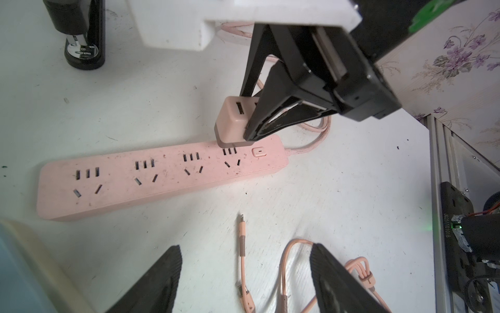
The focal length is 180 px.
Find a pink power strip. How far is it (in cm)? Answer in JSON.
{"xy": [89, 186], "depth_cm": 14.4}
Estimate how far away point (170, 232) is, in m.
0.17
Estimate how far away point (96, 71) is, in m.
0.21
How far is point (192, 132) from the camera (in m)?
0.22
